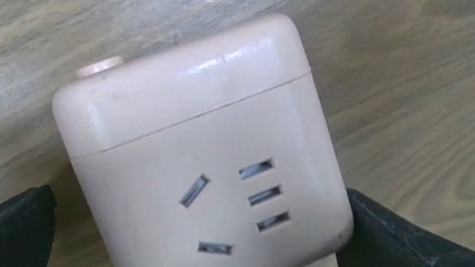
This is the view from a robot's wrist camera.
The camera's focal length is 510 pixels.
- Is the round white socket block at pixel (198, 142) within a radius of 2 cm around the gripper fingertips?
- No
